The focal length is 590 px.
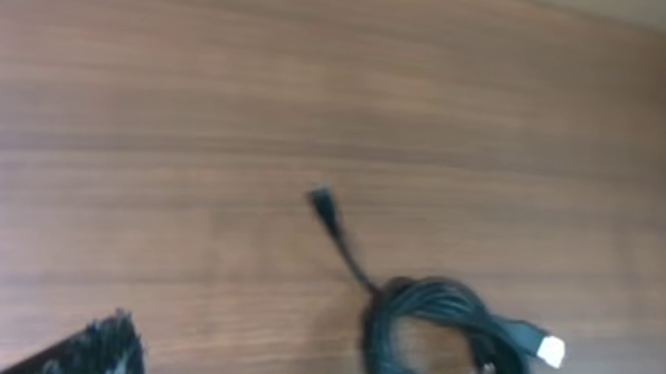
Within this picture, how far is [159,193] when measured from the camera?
425 millimetres

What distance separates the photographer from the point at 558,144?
561 millimetres

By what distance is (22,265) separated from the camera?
38.3 cm

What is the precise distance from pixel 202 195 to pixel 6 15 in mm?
191

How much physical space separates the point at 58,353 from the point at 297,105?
1.361ft

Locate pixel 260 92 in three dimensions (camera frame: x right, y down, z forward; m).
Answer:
(-0.057, -0.077, 0.484)

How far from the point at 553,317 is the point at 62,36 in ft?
1.440

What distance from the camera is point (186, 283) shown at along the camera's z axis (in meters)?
0.404

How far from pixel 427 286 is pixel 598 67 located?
1.248ft

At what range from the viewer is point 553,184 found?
1.758 feet

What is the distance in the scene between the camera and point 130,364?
10.1 centimetres

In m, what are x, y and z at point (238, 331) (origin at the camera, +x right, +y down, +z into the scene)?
(-0.059, 0.093, 0.400)

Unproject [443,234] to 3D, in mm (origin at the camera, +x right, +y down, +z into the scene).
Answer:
(92, 39, 477)

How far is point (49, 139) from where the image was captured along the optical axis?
0.419 m

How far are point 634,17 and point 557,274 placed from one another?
0.397 m

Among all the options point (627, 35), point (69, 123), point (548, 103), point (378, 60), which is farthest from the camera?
point (627, 35)

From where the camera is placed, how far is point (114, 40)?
0.465m

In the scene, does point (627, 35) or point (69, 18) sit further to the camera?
point (627, 35)

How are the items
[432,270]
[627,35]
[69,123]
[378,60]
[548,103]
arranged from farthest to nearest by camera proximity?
[627,35] → [548,103] → [378,60] → [432,270] → [69,123]

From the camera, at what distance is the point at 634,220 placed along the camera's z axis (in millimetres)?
548

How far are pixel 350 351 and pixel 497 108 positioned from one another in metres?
0.280

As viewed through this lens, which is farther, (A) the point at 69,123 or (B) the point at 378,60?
(B) the point at 378,60

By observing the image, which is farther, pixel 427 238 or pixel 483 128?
pixel 483 128
